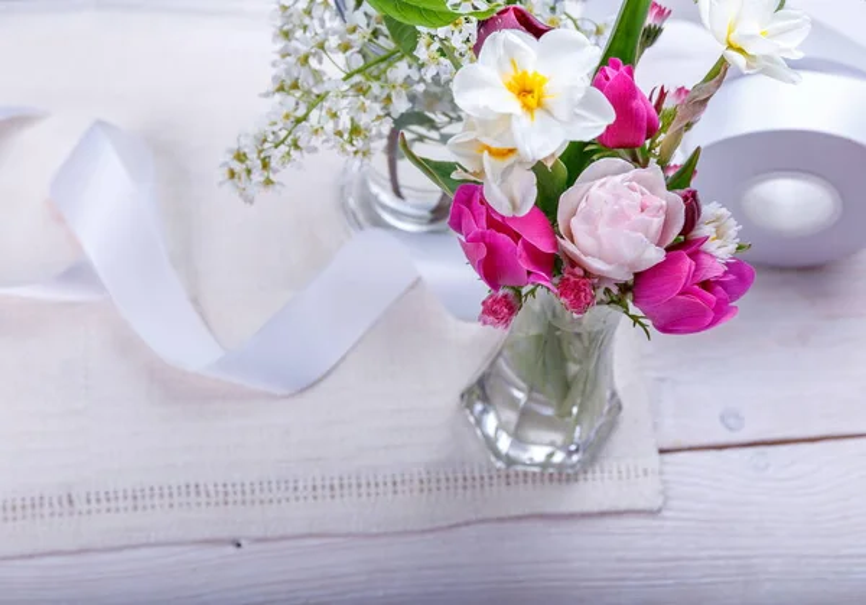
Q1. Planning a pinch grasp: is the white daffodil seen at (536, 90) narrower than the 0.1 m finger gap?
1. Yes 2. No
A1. 1.

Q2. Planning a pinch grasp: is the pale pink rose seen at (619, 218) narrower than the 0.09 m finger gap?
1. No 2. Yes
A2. 2.

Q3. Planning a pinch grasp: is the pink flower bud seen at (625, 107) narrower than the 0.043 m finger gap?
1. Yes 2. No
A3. 1.

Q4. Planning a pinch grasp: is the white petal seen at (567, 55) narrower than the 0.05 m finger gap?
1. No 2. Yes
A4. 2.

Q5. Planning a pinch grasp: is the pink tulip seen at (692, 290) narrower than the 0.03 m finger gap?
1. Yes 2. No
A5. 2.

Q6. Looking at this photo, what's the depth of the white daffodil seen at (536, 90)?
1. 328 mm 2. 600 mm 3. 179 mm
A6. 2.

